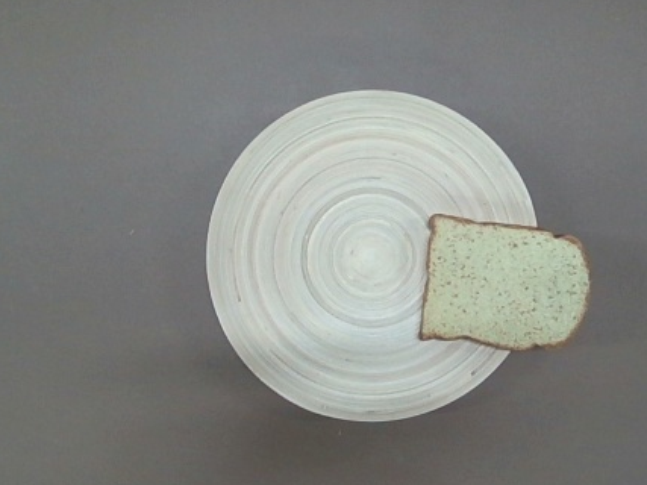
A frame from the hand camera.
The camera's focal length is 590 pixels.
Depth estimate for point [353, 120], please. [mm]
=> 527 millimeters
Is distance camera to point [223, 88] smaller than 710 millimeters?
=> yes
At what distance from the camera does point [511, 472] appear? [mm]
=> 563 millimeters
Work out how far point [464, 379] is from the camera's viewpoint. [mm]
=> 528 millimeters
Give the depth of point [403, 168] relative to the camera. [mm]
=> 539 millimeters
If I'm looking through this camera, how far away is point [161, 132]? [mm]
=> 561 millimeters
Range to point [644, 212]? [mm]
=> 546 millimeters
